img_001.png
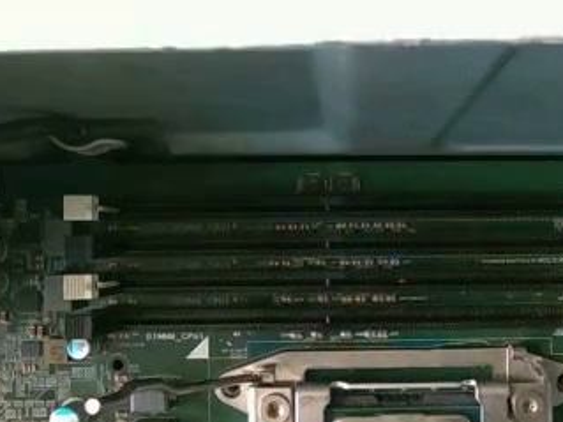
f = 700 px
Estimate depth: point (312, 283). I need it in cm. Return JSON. {"value_cm": 19.5}
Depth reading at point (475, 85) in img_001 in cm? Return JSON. {"value_cm": 11.4}
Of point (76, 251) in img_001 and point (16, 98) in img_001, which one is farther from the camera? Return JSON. {"value": "point (76, 251) in img_001"}
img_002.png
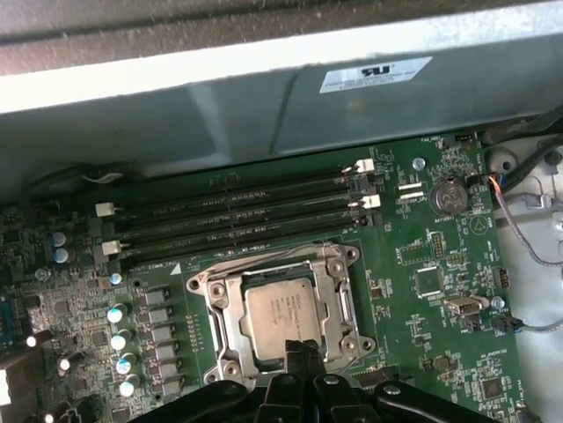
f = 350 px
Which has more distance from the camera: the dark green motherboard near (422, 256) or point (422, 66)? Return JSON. {"value": "dark green motherboard near (422, 256)"}
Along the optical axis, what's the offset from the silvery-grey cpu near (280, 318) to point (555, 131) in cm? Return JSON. {"value_cm": 4.2}
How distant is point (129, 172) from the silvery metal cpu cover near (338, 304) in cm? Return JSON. {"value_cm": 13.9}
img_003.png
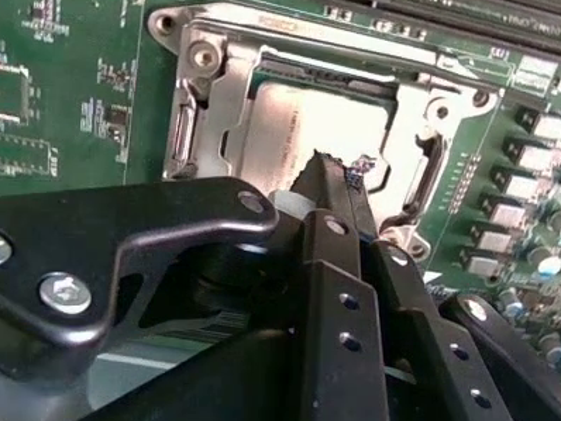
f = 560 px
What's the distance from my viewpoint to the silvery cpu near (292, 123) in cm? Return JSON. {"value_cm": 16.1}
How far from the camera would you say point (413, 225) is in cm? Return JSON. {"value_cm": 18.3}
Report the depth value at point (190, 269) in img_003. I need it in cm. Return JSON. {"value_cm": 10.8}
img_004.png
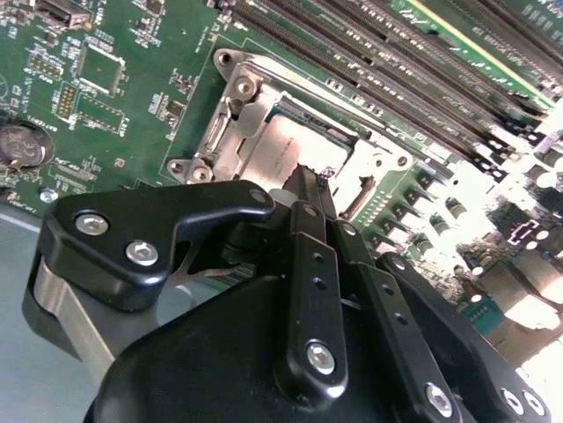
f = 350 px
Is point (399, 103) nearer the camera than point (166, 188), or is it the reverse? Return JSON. {"value": "point (166, 188)"}
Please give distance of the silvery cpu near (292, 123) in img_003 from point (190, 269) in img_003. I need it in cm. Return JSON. {"value_cm": 6.8}
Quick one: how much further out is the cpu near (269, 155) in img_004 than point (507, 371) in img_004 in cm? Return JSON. {"value_cm": 7.3}
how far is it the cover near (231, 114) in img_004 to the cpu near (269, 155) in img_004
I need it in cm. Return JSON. {"value_cm": 2.4}
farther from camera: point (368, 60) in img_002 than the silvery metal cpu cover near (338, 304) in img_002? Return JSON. {"value": false}
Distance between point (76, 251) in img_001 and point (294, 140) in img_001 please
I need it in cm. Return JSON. {"value_cm": 6.3}
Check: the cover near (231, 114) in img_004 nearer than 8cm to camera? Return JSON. {"value": false}
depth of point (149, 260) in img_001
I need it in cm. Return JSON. {"value_cm": 19.9}
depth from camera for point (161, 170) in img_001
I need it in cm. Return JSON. {"value_cm": 20.2}
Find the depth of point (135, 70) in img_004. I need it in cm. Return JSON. {"value_cm": 14.8}
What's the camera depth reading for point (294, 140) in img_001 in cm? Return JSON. {"value_cm": 19.0}
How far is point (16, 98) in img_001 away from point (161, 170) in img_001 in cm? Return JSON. {"value_cm": 5.8}
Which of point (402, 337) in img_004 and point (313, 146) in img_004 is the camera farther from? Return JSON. {"value": "point (313, 146) in img_004"}
